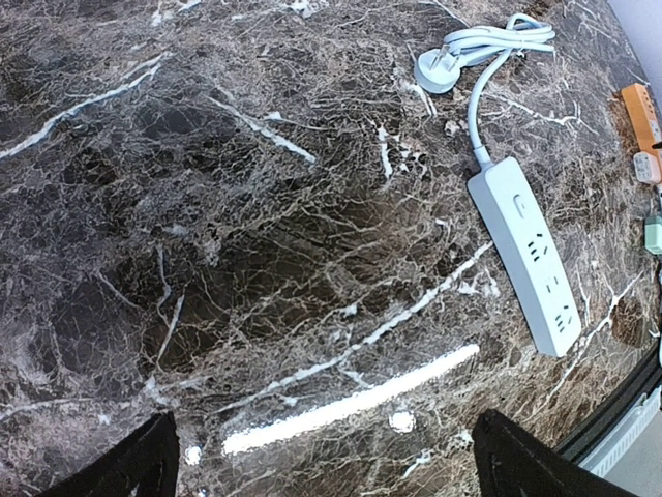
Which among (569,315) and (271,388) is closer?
(271,388)

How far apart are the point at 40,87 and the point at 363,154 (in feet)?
0.815

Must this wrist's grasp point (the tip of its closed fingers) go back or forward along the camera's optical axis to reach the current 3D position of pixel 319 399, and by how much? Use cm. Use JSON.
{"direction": "forward", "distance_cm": 12.7}

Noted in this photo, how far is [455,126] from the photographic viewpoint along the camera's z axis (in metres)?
0.269

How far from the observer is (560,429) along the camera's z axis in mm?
278

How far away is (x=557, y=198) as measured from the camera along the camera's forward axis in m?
0.297

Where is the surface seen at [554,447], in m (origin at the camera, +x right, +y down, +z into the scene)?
(0.243, 0.206, 0.276)

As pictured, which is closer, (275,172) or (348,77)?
(275,172)

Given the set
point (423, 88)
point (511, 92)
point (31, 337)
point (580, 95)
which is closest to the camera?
point (31, 337)

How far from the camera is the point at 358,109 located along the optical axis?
0.808ft

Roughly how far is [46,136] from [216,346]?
187mm

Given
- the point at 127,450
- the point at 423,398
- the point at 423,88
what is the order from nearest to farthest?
the point at 127,450 → the point at 423,398 → the point at 423,88

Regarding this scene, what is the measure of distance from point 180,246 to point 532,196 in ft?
0.863

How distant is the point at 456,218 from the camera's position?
0.260 m

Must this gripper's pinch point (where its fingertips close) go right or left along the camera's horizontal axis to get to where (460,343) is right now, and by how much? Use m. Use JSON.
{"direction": "right", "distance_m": 0.103}

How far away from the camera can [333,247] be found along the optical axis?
23.1 centimetres

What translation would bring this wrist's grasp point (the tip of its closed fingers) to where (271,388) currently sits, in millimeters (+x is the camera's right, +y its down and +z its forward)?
(-35, 34, 120)

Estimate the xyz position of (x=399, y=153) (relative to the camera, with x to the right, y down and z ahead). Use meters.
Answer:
(0.057, -0.071, 0.251)

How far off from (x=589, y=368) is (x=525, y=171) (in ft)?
0.738

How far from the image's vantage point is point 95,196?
193 millimetres

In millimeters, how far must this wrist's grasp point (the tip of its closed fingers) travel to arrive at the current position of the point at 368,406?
148

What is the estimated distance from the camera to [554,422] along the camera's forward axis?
276 millimetres

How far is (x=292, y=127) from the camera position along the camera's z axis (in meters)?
0.231

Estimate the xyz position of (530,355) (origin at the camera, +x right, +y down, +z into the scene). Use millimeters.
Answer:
(185, 94, 270)

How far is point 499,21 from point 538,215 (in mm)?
237

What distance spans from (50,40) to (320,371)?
323 mm

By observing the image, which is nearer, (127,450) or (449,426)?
(127,450)
